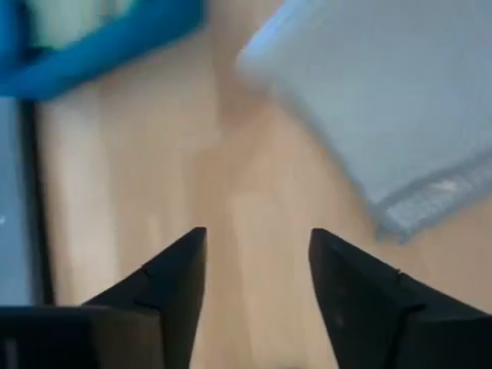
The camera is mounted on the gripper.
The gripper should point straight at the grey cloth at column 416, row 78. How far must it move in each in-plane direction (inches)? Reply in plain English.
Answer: 4.7 inches to the right and 1.9 inches up in the gripper frame.
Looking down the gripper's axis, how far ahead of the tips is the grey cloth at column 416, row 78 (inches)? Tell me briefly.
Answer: 5.8 inches.
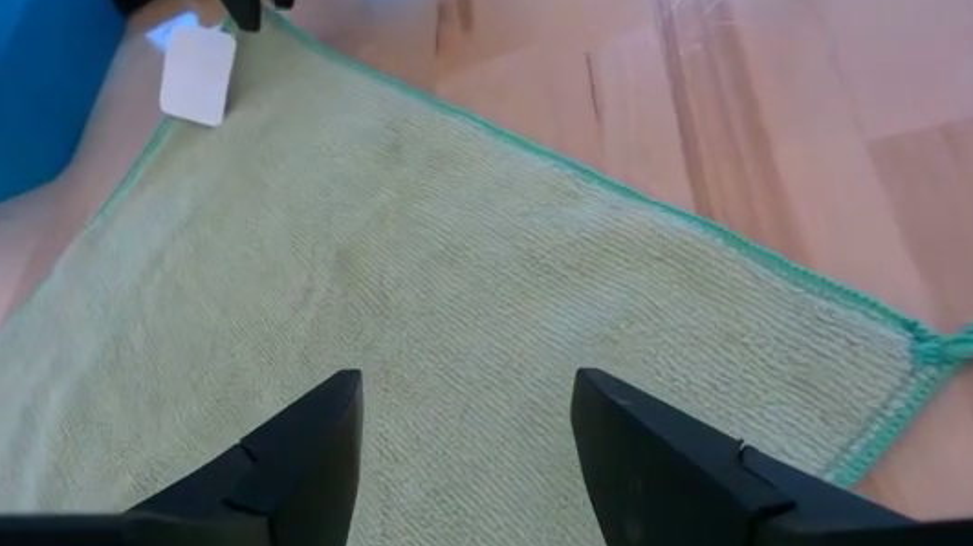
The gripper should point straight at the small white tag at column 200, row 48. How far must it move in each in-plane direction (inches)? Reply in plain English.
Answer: 5.1 inches to the left and 3.0 inches up in the gripper frame.
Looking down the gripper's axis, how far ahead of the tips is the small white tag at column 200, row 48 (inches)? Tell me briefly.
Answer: 10.4 inches.
